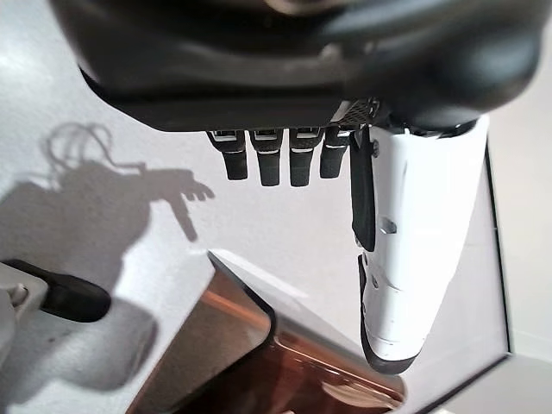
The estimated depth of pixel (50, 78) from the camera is 50 cm.
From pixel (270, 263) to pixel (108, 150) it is 44 cm.
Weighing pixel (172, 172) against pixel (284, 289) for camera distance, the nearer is pixel (172, 172).
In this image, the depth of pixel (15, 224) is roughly 47 cm.
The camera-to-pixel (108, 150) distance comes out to 55 cm.
